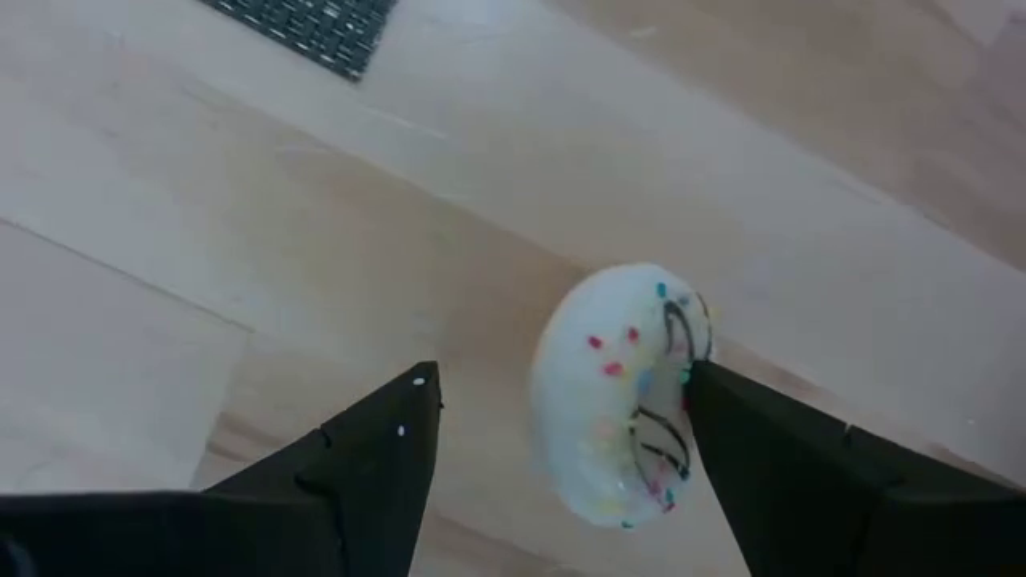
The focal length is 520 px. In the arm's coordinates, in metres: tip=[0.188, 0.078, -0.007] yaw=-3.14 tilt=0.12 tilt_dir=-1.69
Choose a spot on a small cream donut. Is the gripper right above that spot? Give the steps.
Small cream donut: at (618, 393)
Where the gripper would land: (563, 380)
Gap right in the picture ≈ 0.011 m
Gap up in the picture ≈ -0.001 m
Picture right, in the arm's axes = (cos(yaw), sin(yaw)) = (cos(-3.14), sin(-3.14)) = (-1.000, -0.002)
Picture up, in the arm's axes = (-sin(yaw), cos(yaw)) = (0.002, -1.000)
Move = gap right × picture right + gap up × picture up = 0.011 × (-1.000, -0.002) + (-0.001) × (0.002, -1.000) = (-0.011, 0.001) m
New position = tip + move = (0.188, 0.078) + (-0.011, 0.001) = (0.177, 0.079) m
Length of the move = √((-0.011)² + 0.001²) = 0.011 m
Lined up (within 0.02 m)? 0.011 < 0.02, so yes
